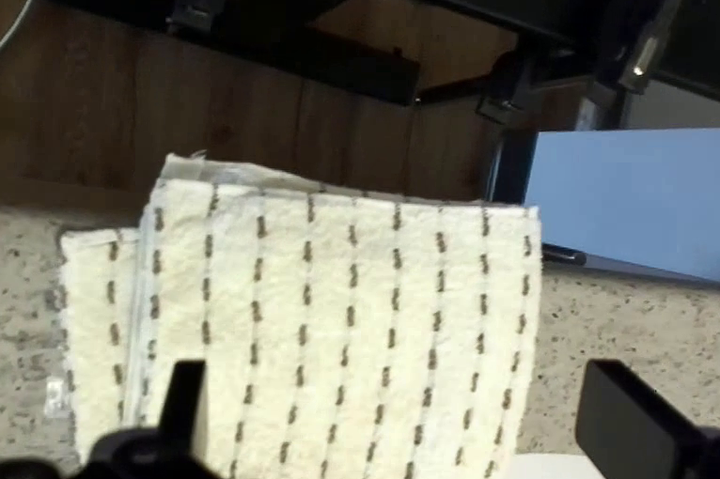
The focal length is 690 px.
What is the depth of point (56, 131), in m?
1.168
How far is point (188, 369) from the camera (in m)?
0.148
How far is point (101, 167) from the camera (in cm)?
119.1
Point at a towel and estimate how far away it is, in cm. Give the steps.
Position in the image: (350, 299)
Edges: (64, 312), (528, 384)
Size in pixels = √((528 - 64)² + (384 - 312)²) = 470 px
Real size ≈ 22.6 cm
Distance from the camera = focal length × real size / size in pixels = 690 × 22.6 / 470 = 33.2 cm
